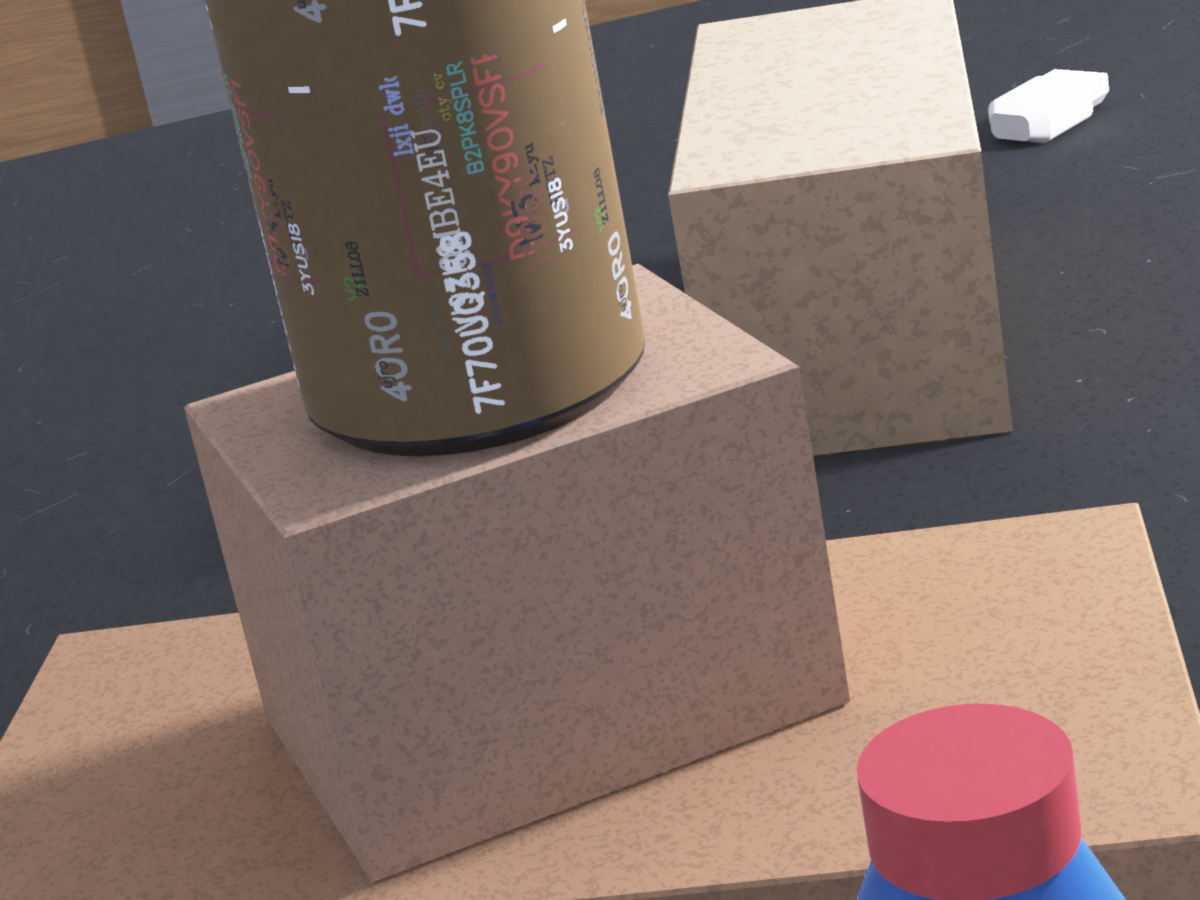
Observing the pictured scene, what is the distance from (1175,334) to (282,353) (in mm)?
305

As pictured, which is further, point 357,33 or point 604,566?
point 604,566

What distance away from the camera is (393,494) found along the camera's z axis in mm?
432

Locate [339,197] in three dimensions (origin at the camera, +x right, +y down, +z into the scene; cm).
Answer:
(-4.5, -4.3, 42.2)

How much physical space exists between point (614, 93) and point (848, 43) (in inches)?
12.23

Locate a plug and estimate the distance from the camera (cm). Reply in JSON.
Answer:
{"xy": [1047, 106], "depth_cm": 90.2}

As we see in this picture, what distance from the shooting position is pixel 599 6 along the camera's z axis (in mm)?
2809

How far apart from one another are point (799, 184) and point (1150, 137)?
278 millimetres

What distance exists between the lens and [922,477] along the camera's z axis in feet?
2.207

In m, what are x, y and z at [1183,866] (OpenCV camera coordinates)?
(0.102, 0.073, 0.427)

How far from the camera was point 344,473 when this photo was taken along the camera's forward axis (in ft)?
1.457

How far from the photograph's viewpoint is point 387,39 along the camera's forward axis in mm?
407

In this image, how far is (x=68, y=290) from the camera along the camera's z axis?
952 millimetres

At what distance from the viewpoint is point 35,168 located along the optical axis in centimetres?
112.2

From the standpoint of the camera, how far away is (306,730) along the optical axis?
0.471 meters

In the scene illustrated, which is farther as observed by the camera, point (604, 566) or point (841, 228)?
point (841, 228)

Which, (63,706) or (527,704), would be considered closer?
(527,704)

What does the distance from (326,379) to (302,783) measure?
0.310 feet
